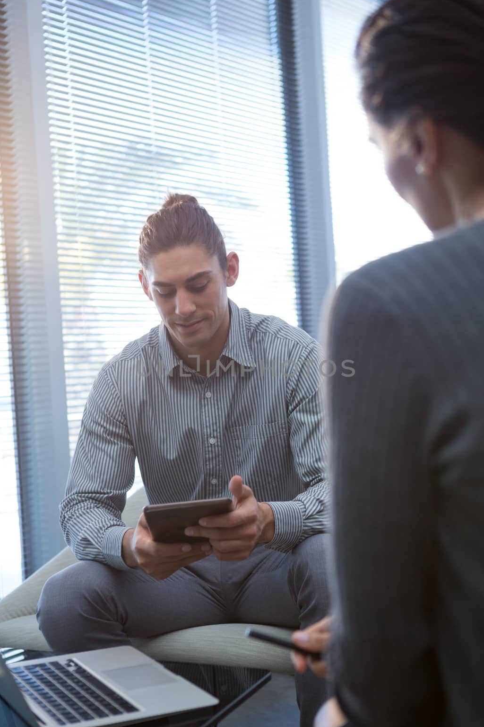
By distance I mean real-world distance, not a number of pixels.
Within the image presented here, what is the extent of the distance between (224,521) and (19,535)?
1.37 meters

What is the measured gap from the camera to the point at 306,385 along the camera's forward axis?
71.6 inches

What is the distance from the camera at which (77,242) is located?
8.49ft

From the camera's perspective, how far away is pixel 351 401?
1.84 feet

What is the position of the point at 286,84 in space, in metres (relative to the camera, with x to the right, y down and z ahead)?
(0.22, -1.41, 3.52)

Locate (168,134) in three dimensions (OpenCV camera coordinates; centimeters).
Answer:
(-31, -95, 290)

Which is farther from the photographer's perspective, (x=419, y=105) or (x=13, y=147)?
(x=13, y=147)

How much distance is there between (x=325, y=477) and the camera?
1.74 meters

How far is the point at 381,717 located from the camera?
578 mm

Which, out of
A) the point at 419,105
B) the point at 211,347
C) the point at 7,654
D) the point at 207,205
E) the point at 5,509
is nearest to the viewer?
the point at 419,105

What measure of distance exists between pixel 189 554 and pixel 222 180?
2.09 meters

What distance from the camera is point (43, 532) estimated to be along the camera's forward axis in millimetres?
2471

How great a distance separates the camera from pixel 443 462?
518mm

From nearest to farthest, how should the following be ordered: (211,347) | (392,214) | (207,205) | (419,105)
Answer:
(419,105), (211,347), (207,205), (392,214)

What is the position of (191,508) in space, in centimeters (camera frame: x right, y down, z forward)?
(-9, 26, 123)

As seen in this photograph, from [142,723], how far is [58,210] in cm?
196

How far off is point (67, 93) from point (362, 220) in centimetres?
180

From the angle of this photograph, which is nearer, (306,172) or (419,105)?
(419,105)

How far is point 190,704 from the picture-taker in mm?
1023

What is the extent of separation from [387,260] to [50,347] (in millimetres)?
2057

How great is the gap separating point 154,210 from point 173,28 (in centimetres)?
82

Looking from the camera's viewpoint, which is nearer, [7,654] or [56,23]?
[7,654]

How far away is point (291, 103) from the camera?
11.6ft
